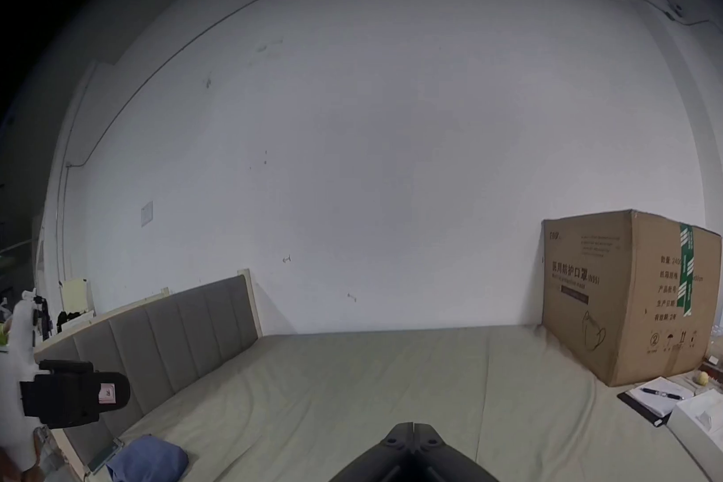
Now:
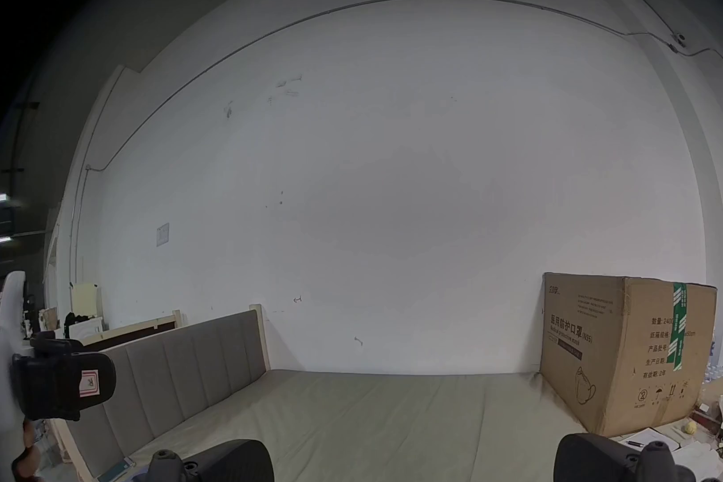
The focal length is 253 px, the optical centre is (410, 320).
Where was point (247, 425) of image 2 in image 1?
[237, 390]
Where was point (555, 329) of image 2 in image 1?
[557, 276]
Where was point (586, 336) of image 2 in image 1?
[592, 278]
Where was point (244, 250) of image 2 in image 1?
[230, 216]
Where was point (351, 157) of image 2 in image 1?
[337, 111]
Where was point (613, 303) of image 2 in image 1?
[620, 238]
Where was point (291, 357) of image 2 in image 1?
[283, 320]
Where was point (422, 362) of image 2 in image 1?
[420, 316]
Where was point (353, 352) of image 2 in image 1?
[348, 310]
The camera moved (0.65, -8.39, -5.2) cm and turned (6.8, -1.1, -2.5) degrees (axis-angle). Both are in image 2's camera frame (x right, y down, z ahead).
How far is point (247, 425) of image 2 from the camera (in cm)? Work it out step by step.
Same point in image 1: (237, 390)
Lens distortion: too large to triangulate
Estimated depth ≈ 72.8 cm
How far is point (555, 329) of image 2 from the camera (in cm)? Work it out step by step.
Same point in image 1: (557, 276)
Lens distortion: too large to triangulate
Estimated depth ≈ 98.9 cm
